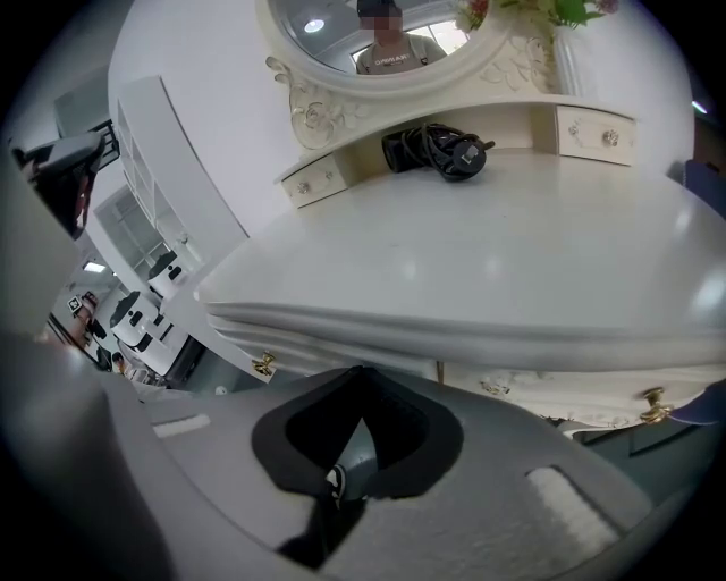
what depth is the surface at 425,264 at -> I'd estimate 0.091 m.
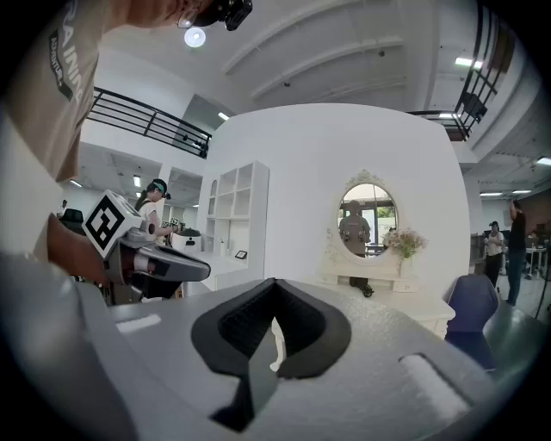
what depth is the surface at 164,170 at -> I'd estimate 2.140 m.
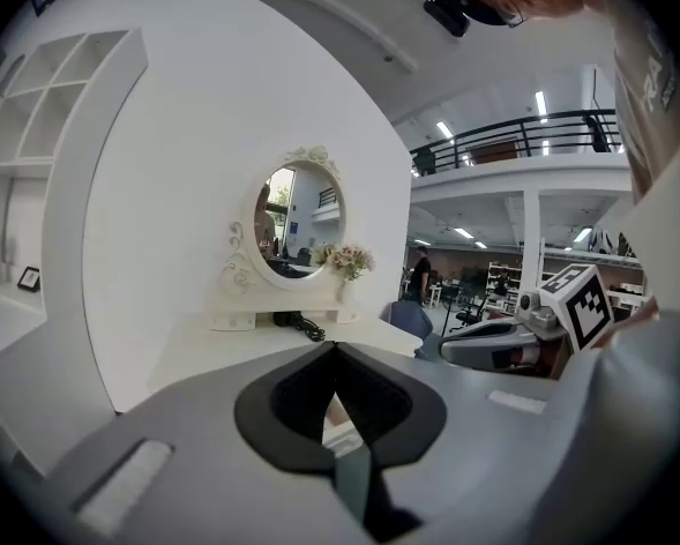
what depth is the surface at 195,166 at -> I'd estimate 0.484 m.
